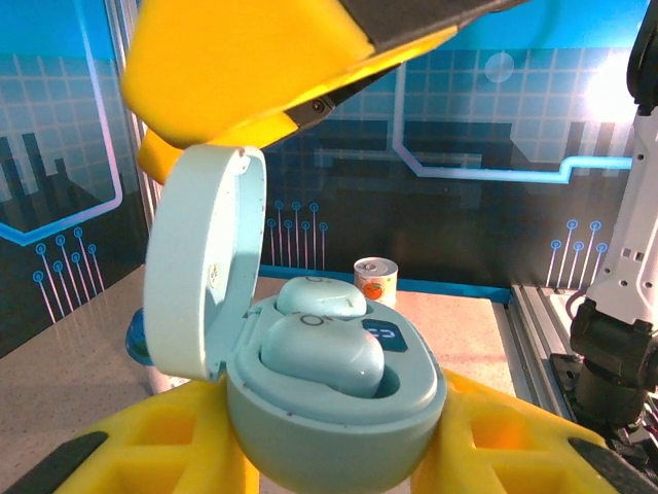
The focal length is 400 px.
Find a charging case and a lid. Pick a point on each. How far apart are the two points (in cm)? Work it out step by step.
Charging case: at (321, 439), depth: about 5.4 cm
Lid: at (207, 232), depth: about 5.5 cm
Difference in the image plane: about 3.2 cm
Depth difference = 5.5 - 5.4 = 0.1 cm
Distance = sqrt(difference in the image plane^2 + depth difference^2) = sqrt(3.2^2 + 0.1^2) = 3.2 cm
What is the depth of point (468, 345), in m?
0.584
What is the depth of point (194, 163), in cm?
6.2
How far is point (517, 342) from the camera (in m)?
0.612
